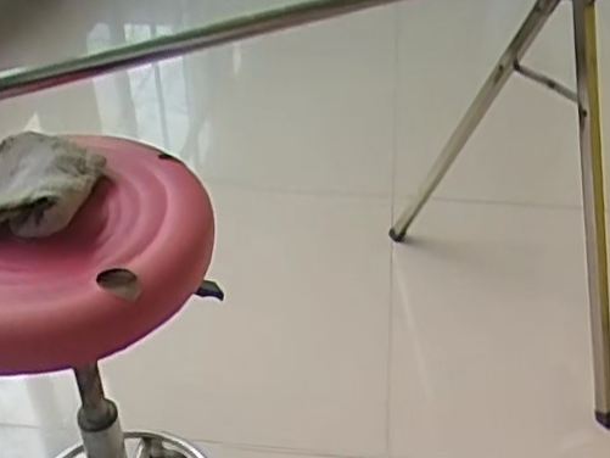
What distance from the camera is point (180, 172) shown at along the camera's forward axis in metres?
0.81

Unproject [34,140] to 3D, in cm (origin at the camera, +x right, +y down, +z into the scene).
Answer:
(-26.9, -8.8, 77.1)

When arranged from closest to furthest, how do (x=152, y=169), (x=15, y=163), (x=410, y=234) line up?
(x=15, y=163), (x=152, y=169), (x=410, y=234)

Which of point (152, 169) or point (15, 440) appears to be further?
point (15, 440)

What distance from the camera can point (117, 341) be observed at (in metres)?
0.68

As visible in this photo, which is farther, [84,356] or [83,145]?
[83,145]

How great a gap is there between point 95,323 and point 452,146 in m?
1.18

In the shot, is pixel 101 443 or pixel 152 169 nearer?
pixel 152 169

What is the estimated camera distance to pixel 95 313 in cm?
66.6

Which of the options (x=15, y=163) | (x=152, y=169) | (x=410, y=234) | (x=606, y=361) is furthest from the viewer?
(x=410, y=234)

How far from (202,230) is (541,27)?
0.87 m

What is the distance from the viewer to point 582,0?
130.1 centimetres

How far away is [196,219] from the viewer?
2.628ft

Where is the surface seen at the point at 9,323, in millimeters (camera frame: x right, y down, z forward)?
(-252, 80, 660)

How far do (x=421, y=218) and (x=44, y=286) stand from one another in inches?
54.52

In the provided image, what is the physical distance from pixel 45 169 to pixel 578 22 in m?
0.98

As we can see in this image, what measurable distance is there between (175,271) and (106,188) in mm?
113

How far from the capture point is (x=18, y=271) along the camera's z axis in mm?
707

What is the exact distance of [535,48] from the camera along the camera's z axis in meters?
1.43

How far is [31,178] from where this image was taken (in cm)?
73.2

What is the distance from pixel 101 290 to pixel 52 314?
0.148 ft

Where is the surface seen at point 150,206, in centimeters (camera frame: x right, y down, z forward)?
(-15.7, -2.3, 78.3)

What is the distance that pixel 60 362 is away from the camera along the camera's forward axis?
0.68 meters
